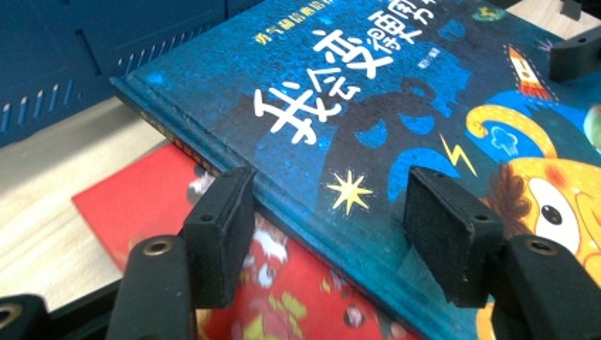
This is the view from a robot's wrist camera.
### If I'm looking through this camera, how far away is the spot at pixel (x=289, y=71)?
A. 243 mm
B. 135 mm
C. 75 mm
B

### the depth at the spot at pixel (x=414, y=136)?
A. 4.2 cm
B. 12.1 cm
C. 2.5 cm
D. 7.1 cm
B

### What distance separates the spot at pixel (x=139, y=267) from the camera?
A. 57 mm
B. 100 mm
A

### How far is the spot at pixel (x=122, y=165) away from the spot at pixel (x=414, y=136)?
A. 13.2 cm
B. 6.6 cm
A

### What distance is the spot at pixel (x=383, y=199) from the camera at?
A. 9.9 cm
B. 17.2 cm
A

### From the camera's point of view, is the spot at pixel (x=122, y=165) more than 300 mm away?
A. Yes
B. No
B

